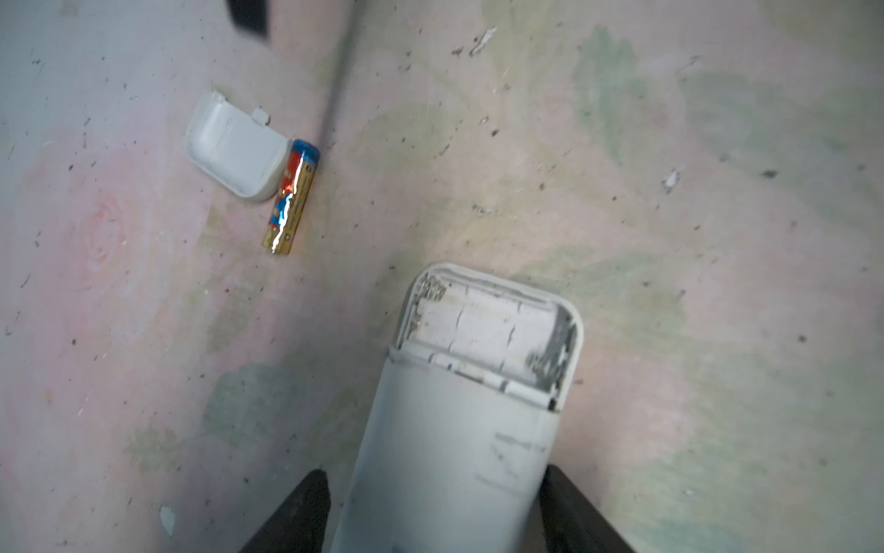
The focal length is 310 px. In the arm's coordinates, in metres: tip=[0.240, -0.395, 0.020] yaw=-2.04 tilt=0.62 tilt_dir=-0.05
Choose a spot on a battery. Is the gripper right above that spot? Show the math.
Battery: pixel (299, 171)
Spot straight below the gripper: (427, 482)
Gap right in the image ≈ -0.055 m
Gap up in the image ≈ 0.102 m
Image right, in the arm's axes = (cos(yaw), sin(yaw)) = (cos(-2.04), sin(-2.04)) = (-0.452, -0.892)
Image up, in the arm's axes = (-sin(yaw), cos(yaw)) = (0.892, -0.452)
Move = gap right × image right + gap up × image up = -0.055 × (-0.452, -0.892) + 0.102 × (0.892, -0.452) = (0.116, 0.003) m
New position = tip + move = (0.240, -0.395) + (0.116, 0.003) = (0.356, -0.392) m
Length of the move = √(0.116² + 0.003²) = 0.116 m
Lined up (within 0.02 m)? 0.116 ≥ 0.02, so no
